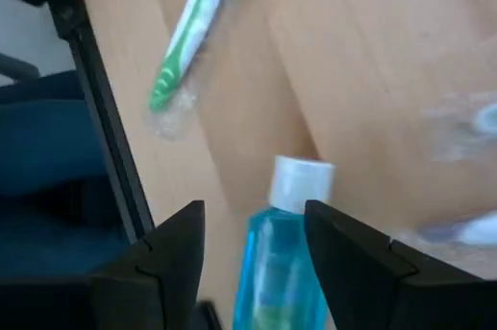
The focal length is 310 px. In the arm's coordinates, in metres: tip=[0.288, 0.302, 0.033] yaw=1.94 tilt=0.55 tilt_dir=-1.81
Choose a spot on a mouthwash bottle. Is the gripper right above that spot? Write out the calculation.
Mouthwash bottle: at (282, 244)
Where the gripper would land: (269, 203)
Gap right in the picture: about 0.006 m
Gap up in the picture: about -0.016 m
Picture right, in the arm's axes = (cos(yaw), sin(yaw)) = (cos(1.94), sin(1.94)) = (-0.361, 0.933)
Picture up, in the arm's axes = (-sin(yaw), cos(yaw)) = (-0.933, -0.361)
Move = gap right * picture right + gap up * picture up = 0.006 * (-0.361, 0.933) + (-0.016) * (-0.933, -0.361) = (0.013, 0.011) m
Goal = tip + move = (0.288, 0.302) + (0.013, 0.011) = (0.301, 0.313) m
Distance to move = sqrt(0.013^2 + 0.011^2) = 0.017 m
Lined up (within 0.02 m)? 0.017 < 0.02, so yes
